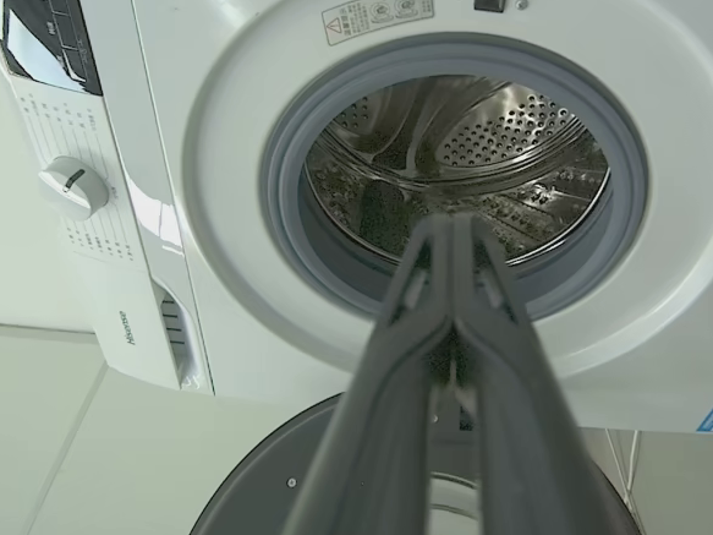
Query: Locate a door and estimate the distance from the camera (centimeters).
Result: (254,524), 62.5 centimetres
